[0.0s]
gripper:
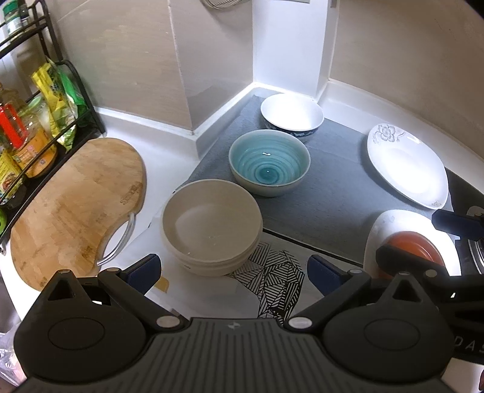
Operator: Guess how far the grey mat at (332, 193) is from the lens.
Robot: I'd say 35.5 centimeters.
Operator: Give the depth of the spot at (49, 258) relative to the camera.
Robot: About 29.2 centimeters from the camera.
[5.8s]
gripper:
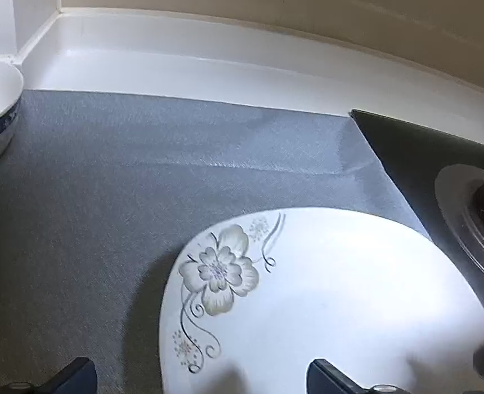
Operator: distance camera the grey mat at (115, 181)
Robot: That's 31.7 centimeters.
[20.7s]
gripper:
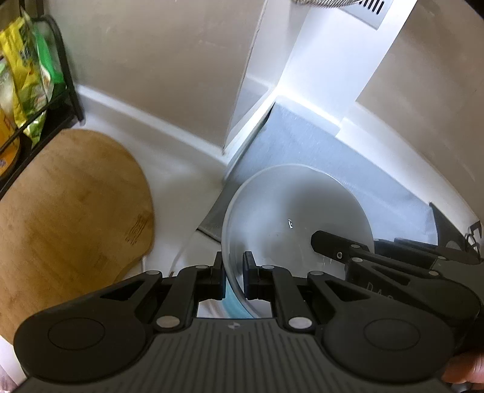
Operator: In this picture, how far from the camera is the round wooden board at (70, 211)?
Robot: I'd estimate 22.4 centimeters.
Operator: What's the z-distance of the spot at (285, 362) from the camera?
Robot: Estimated at 4.5 centimeters.
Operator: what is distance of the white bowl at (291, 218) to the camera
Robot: Roughly 18.6 centimeters.
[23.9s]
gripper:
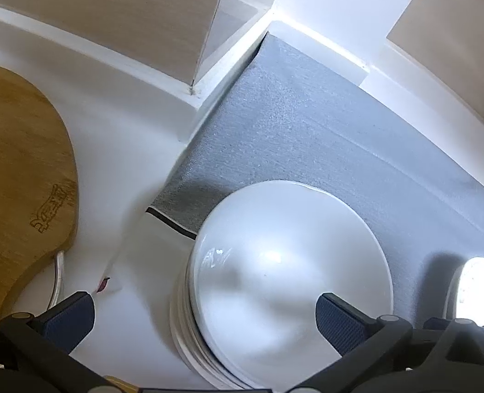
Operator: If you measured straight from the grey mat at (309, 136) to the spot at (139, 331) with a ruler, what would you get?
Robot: It's about 24.8 centimeters.
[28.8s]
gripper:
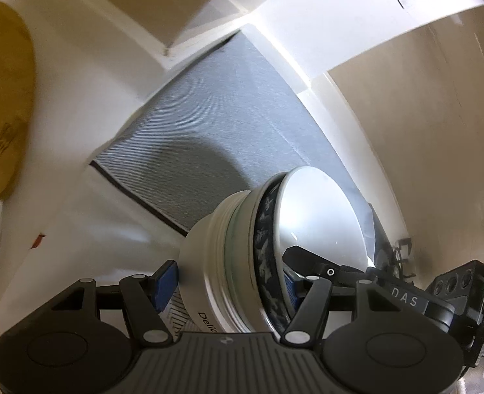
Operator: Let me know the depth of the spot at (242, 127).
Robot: Close to 26.0 centimeters.
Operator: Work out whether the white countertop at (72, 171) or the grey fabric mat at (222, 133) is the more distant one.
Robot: It's the grey fabric mat.
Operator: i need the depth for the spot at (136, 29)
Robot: Its depth is about 13.7 centimeters.
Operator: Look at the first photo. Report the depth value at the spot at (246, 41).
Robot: About 40.8 centimeters from the camera.
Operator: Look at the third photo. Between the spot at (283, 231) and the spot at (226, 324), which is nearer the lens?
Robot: Pretty sure it's the spot at (226, 324).
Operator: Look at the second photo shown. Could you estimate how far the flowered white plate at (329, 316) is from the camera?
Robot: The camera is 24.5 centimeters from the flowered white plate at (329, 316).
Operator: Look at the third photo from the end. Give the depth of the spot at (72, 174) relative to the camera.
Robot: About 24.6 centimeters.
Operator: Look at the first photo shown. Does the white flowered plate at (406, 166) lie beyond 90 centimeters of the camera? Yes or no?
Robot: no
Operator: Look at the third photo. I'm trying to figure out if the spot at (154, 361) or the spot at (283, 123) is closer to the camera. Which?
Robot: Going with the spot at (154, 361).
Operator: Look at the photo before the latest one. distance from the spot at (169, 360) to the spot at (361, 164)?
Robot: Around 27.4 centimeters.
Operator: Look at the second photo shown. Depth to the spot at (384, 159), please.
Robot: Around 42.0 centimeters.
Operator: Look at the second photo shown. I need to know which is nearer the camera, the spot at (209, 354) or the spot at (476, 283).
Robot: It's the spot at (209, 354).
